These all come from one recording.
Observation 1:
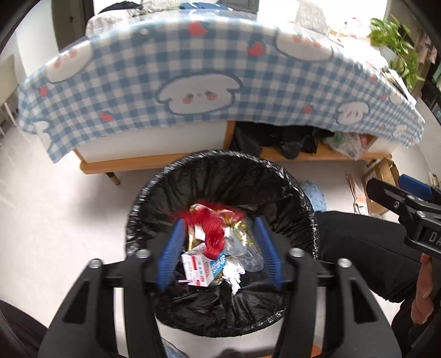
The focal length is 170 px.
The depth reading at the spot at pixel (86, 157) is 33.9 centimetres.
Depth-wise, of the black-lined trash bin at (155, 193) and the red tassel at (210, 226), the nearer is the black-lined trash bin.
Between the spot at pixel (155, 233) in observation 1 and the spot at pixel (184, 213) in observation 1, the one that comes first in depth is the spot at pixel (155, 233) in observation 1.
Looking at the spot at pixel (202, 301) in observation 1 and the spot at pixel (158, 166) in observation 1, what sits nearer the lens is the spot at pixel (202, 301) in observation 1.
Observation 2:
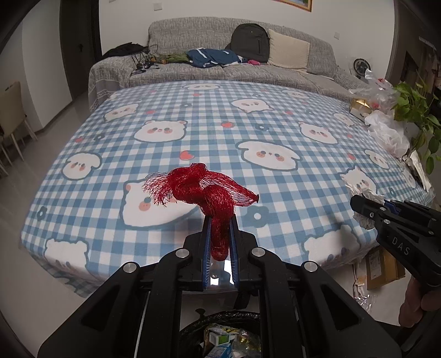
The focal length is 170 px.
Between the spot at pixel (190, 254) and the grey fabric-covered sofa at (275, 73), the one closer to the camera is the spot at pixel (190, 254).
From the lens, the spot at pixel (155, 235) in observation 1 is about 25.8 centimetres away.
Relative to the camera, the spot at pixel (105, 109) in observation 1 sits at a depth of 21.1 centimetres.
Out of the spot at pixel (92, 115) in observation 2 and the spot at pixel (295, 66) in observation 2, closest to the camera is the spot at pixel (92, 115) in observation 2.
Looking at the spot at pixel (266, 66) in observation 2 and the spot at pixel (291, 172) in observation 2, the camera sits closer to the spot at pixel (291, 172) in observation 2.
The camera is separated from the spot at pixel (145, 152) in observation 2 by 25.9 centimetres.
